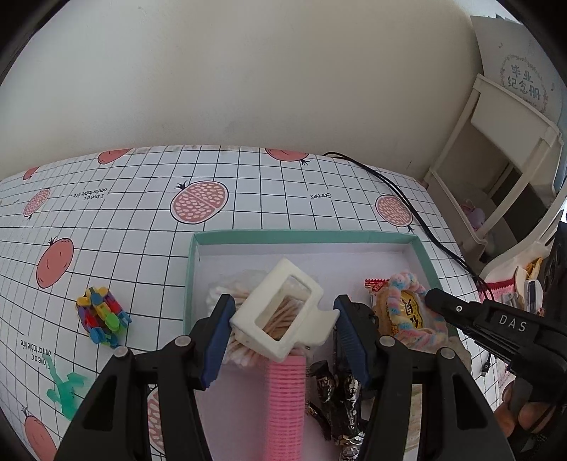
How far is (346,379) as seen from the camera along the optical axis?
0.112 m

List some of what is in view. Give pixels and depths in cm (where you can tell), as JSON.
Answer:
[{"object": "teal-rimmed box", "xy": [305, 237], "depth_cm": 19.2}, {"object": "scrunchie", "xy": [408, 280], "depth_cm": 16.0}, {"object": "cream shelf", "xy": [496, 160]}, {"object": "pink hair roller", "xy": [285, 394], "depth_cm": 10.2}]

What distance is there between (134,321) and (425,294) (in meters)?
0.252

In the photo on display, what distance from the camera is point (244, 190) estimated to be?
0.249 meters

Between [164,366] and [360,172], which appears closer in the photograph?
[164,366]

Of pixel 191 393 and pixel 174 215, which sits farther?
pixel 174 215

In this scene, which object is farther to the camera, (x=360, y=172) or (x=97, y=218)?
(x=360, y=172)

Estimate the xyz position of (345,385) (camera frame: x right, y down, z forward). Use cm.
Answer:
(3.8, 8.6, 10.9)

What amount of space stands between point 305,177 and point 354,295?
17.1cm

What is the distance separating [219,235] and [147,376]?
0.410 feet

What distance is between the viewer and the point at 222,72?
0.262 meters

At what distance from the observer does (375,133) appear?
36.6 centimetres

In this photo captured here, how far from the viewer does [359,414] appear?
97mm

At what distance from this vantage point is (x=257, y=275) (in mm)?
153

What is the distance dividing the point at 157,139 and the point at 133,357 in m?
0.411

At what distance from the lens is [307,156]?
0.314 metres

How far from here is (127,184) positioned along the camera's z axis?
0.738 ft

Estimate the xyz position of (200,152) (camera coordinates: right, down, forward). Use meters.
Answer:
(-0.119, -0.133, 0.280)
